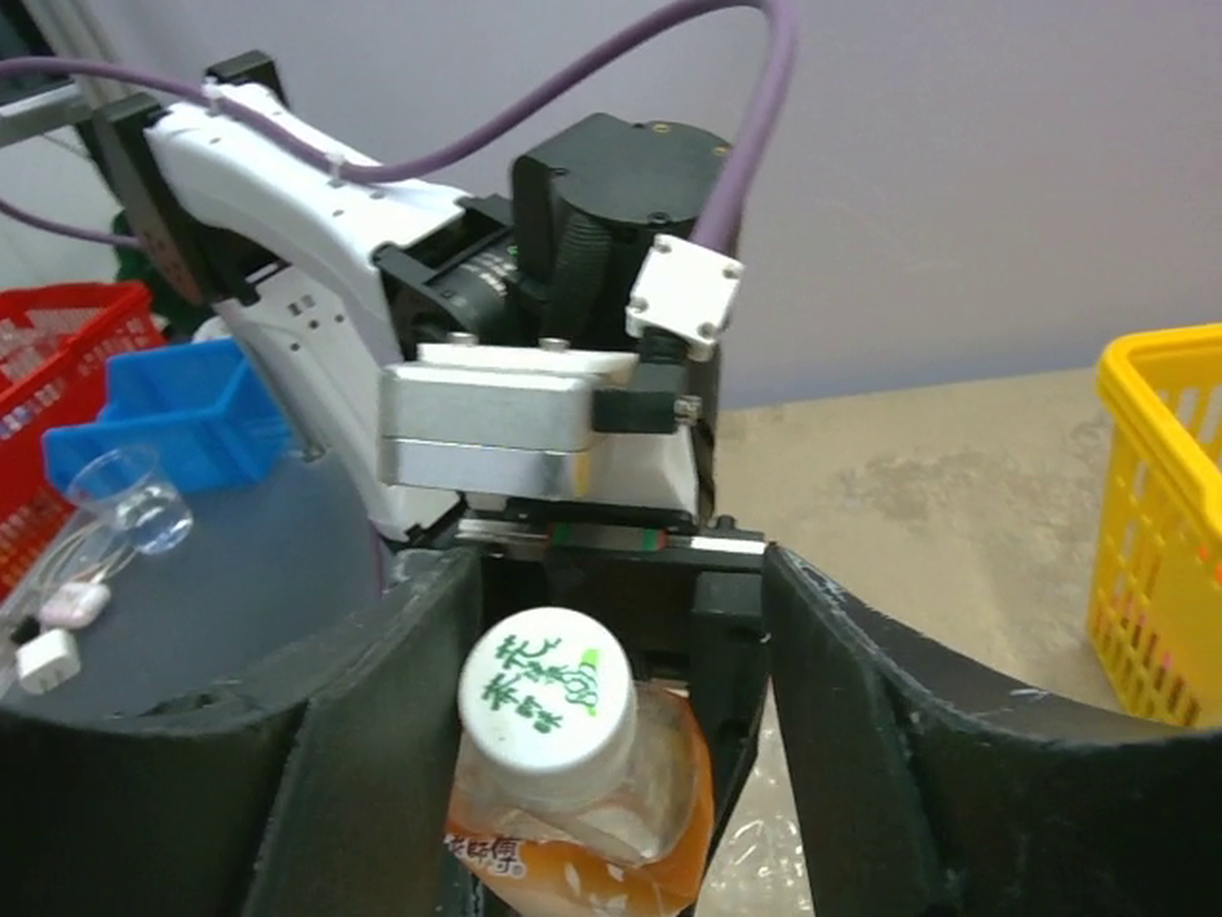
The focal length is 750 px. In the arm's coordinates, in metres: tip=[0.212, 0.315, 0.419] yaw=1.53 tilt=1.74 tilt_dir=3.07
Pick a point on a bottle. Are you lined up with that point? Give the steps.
Bottle: at (583, 782)
Going straight down, the gripper lands at: (658, 707)
Offset right in the picture ≈ -0.006 m
Offset up in the picture ≈ -0.042 m
Picture right, in the arm's axes = (cos(yaw), sin(yaw)) = (cos(1.53), sin(1.53)) = (0.041, 0.999)
Picture up, in the arm's axes = (-sin(yaw), cos(yaw)) = (-0.999, 0.041)
Move = offset right · picture right + offset up · picture up = -0.006 · (0.041, 0.999) + (-0.042) · (-0.999, 0.041) = (0.042, -0.008) m
Goal = tip + move = (0.212, 0.315) + (0.042, -0.008) = (0.254, 0.307) m
Length of the move = √(0.042² + (-0.008)²) = 0.043 m
Lined up (within 0.02 m)? 0.043 ≥ 0.02, so no
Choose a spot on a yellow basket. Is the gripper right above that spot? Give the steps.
Yellow basket: at (1156, 591)
Going straight down, the gripper lands at: (658, 707)
Offset right in the picture ≈ 0.254 m
Offset up in the picture ≈ 0.169 m
Picture right, in the arm's axes = (cos(yaw), sin(yaw)) = (cos(1.53), sin(1.53)) = (0.041, 0.999)
Picture up, in the arm's axes = (-sin(yaw), cos(yaw)) = (-0.999, 0.041)
Move = offset right · picture right + offset up · picture up = 0.254 · (0.041, 0.999) + 0.169 · (-0.999, 0.041) = (-0.158, 0.261) m
Goal = tip + move = (0.212, 0.315) + (-0.158, 0.261) = (0.054, 0.576) m
Length of the move = √((-0.158)² + 0.261²) = 0.305 m
Lined up (within 0.02 m)? 0.305 ≥ 0.02, so no
